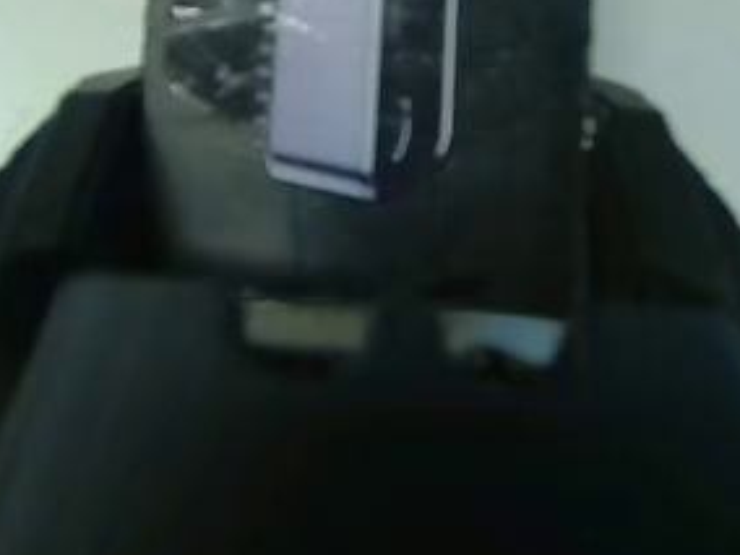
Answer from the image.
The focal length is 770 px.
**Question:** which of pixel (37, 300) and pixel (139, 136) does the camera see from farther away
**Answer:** pixel (139, 136)

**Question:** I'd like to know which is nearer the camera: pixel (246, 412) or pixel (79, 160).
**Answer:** pixel (246, 412)

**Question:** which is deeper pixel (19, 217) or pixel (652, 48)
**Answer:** pixel (652, 48)

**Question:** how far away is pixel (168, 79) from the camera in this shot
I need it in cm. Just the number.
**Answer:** 9.4

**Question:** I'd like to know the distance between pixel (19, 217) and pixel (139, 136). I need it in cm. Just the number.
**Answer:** 2.1

